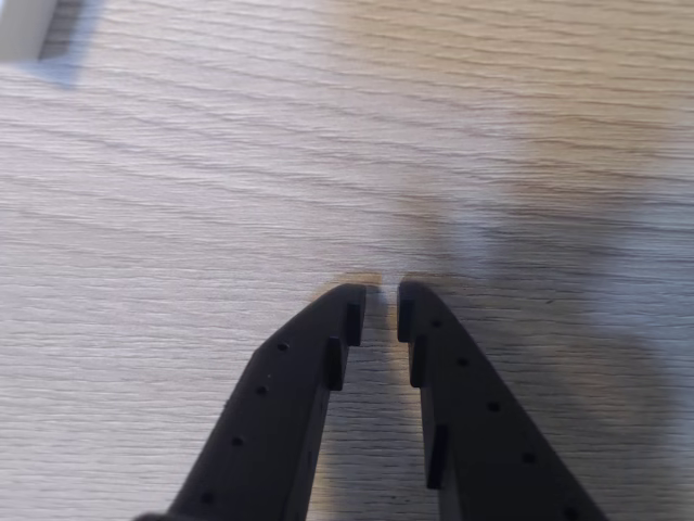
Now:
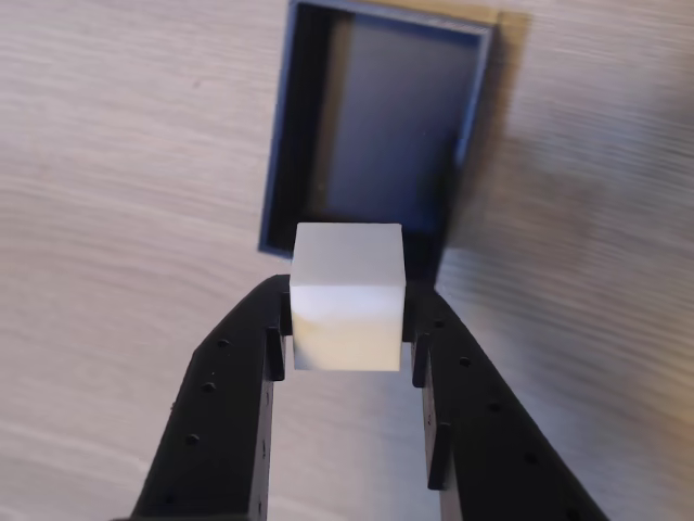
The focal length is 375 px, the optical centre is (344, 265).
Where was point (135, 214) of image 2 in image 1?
out of view
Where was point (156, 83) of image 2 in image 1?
out of view
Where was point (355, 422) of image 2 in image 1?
out of view
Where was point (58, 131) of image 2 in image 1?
out of view
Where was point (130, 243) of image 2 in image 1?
out of view
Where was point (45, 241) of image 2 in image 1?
out of view
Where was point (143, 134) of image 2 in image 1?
out of view
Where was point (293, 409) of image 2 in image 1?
out of view
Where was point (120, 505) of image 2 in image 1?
out of view
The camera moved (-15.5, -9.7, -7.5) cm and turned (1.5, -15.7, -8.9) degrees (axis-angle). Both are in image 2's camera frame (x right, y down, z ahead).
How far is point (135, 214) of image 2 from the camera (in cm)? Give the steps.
In image 1: out of view, so can't triangulate
Depth by eye ≈ 20.8 cm
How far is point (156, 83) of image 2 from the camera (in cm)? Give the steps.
In image 1: out of view, so can't triangulate
Depth by eye ≈ 19.6 cm
